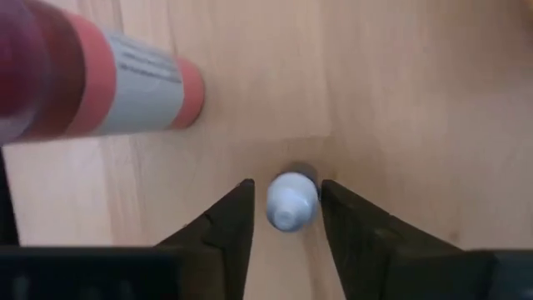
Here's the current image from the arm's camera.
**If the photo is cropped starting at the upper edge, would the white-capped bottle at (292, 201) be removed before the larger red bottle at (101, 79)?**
no

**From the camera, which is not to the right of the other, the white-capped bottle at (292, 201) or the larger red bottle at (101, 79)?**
the larger red bottle

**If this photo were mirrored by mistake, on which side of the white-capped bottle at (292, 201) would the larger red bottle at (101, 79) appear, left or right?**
right

